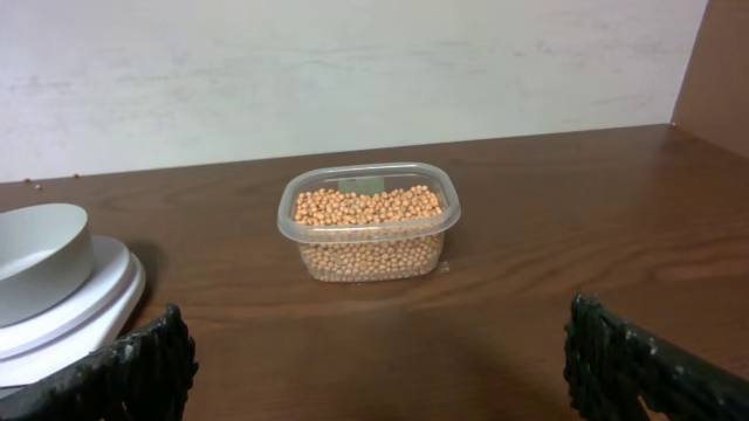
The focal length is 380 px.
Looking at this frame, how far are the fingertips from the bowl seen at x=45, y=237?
The fingertips are 0.388 m from the bowl seen at x=45, y=237.
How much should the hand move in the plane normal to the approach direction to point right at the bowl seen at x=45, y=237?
The sideways and vertical offset from the gripper's axis to the bowl seen at x=45, y=237 is 0.299 m to the left and 0.096 m down.
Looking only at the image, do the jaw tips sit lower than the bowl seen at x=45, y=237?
Yes.
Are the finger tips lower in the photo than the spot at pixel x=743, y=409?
No.
